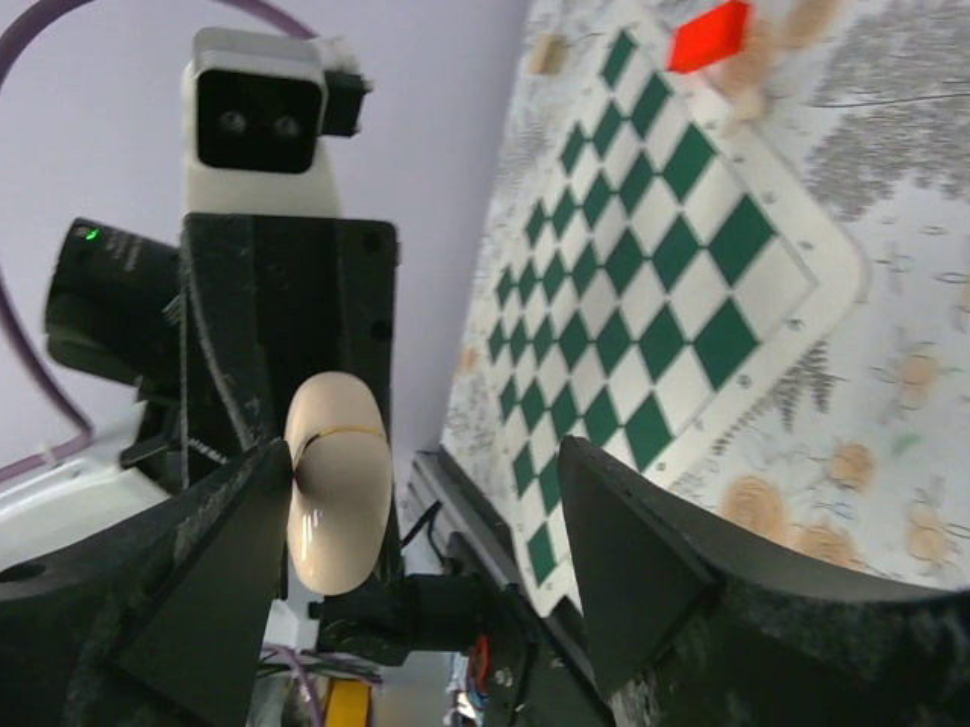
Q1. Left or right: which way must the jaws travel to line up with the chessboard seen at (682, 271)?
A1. Right.

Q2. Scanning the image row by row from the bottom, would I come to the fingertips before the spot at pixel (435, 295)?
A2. Yes.

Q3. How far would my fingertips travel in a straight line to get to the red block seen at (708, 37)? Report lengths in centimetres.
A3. 32.9 centimetres.

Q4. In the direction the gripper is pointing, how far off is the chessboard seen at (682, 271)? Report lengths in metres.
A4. 0.199 metres.

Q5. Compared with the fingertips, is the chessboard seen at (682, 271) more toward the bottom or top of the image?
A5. Top.

